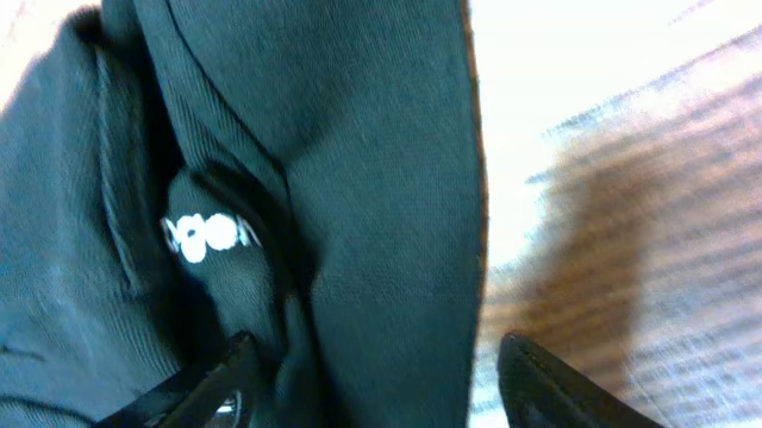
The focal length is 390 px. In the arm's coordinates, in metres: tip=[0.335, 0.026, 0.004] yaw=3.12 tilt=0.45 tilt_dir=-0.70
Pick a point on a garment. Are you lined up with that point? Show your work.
Garment: at (300, 95)
Spot straight below the gripper: (383, 344)
Gap right in the image ≈ -0.021 m
Gap up in the image ≈ 0.063 m
Image right, in the arm's axes = (cos(yaw), sin(yaw)) = (cos(3.12), sin(3.12)) = (-1.000, 0.022)
Image up, in the arm's axes = (-sin(yaw), cos(yaw)) = (-0.022, -1.000)
Move = gap right × image right + gap up × image up = -0.021 × (-1.000, 0.022) + 0.063 × (-0.022, -1.000) = (0.020, -0.063) m
Goal = tip + move = (0.335, 0.026) + (0.020, -0.063) = (0.355, -0.037) m
Length of the move = √(0.020² + (-0.063)²) = 0.066 m
Lined up (within 0.02 m)? 0.066 ≥ 0.02, so no
